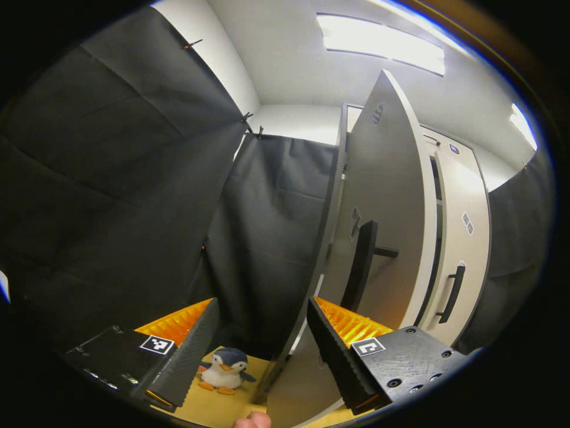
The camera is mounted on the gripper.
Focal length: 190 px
Input: Could you figure out which of the surface at (168, 100) and the surface at (228, 175) is farther away?
Output: the surface at (228, 175)
Input: Which has more distance from the camera: the surface at (228, 254) or the surface at (187, 286)?
Output: the surface at (228, 254)
Input: Tell me the distance from the camera to the surface at (260, 332). Roughly is fine. Say it as you would aloud.
Output: twenty-six inches
Input: What's the camera's distance to the surface at (134, 219)? Roughly is fine. Say it as you would aloud.
Output: sixteen inches
Input: What depth does the camera see the surface at (247, 227) at? Roughly is fine. Say it as you would aloud.
Output: thirty-two inches
Input: What is the direct line distance between the surface at (228, 254) and the surface at (247, 227)? Roughly is fine. Say it as you would aloud.
Output: six inches
